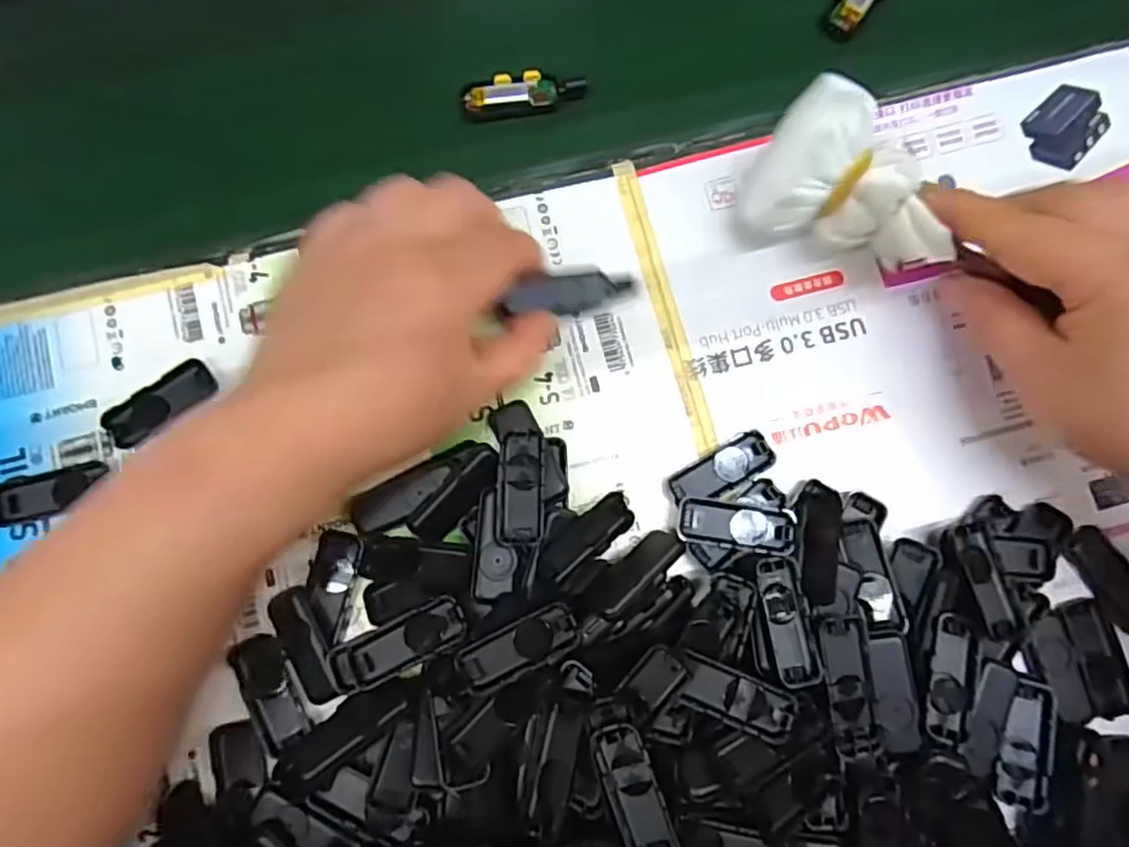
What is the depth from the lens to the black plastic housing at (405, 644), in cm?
25.0
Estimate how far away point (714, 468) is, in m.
0.273
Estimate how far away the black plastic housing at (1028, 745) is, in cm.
25.5
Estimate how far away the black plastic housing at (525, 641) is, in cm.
24.7
